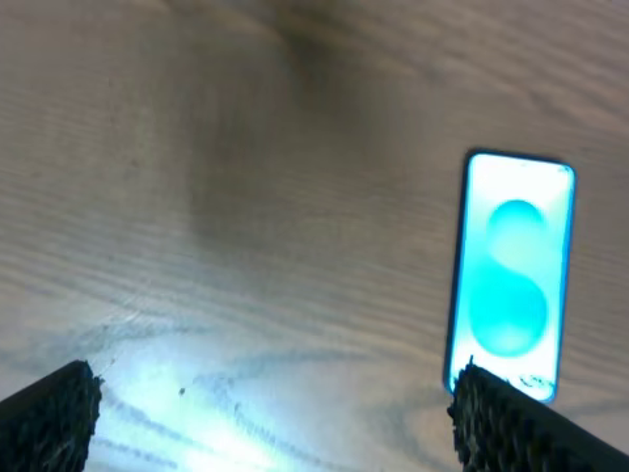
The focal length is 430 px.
nearer the camera, the surface at (558, 367) or the surface at (1, 142) ... the surface at (1, 142)
camera-to-surface at (178, 334) distance ... 0.249 metres
distant one of the surface at (236, 323), the surface at (598, 420) ... the surface at (598, 420)
